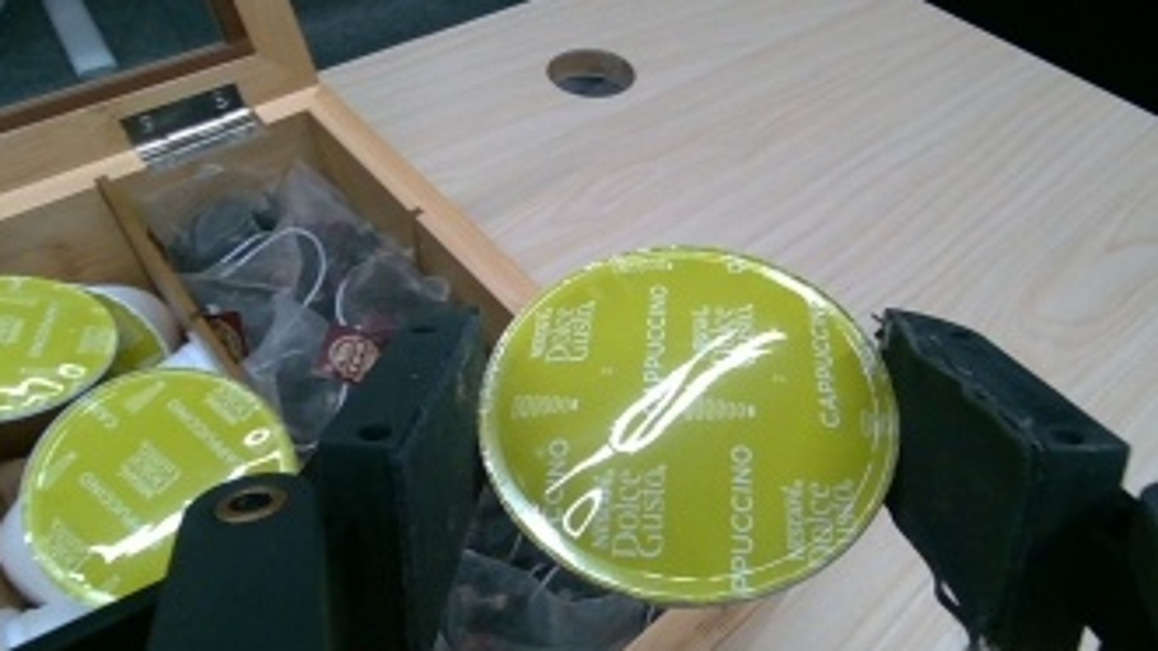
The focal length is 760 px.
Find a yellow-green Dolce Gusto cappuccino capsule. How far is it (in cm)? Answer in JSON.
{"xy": [690, 418], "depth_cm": 8.2}
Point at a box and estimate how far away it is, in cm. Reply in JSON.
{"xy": [12, 190], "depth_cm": 23.0}
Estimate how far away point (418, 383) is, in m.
0.077
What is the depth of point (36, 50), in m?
1.557
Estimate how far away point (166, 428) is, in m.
0.168
